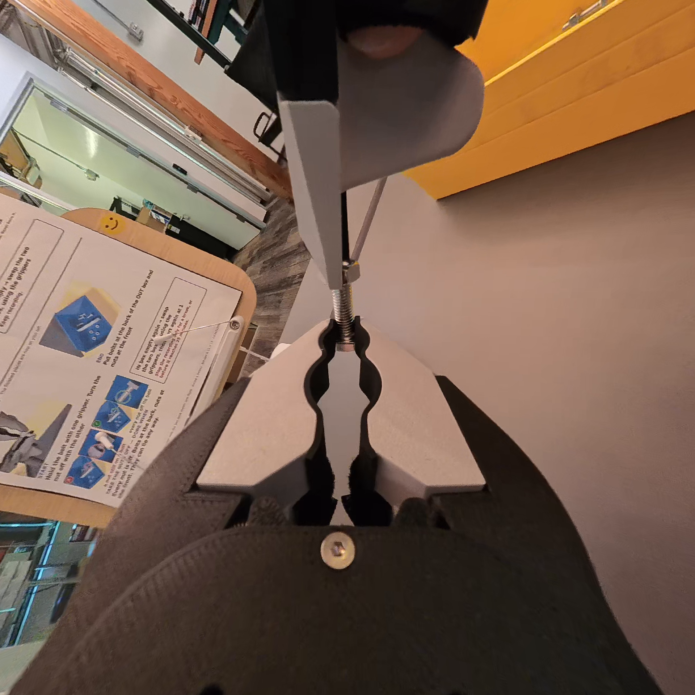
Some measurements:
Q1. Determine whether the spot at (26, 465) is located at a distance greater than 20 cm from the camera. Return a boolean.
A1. True

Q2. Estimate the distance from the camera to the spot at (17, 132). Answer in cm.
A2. 376.9 cm.

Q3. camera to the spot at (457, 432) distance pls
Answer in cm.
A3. 7.6 cm.

